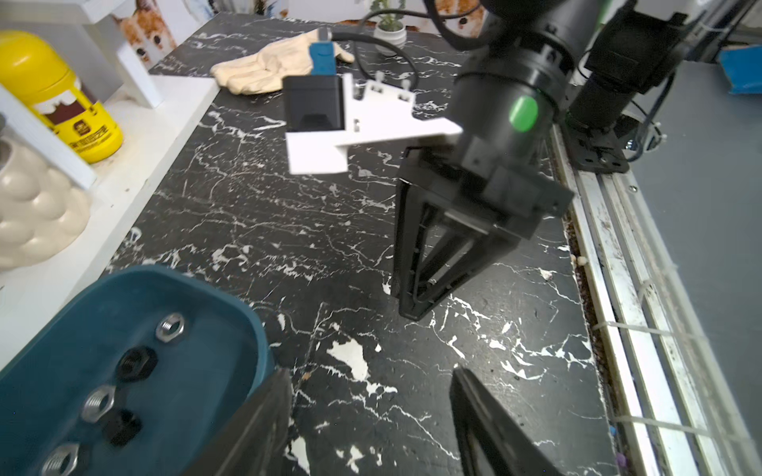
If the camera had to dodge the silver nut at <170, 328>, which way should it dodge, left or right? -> Right.
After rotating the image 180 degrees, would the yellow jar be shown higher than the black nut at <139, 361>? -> No.
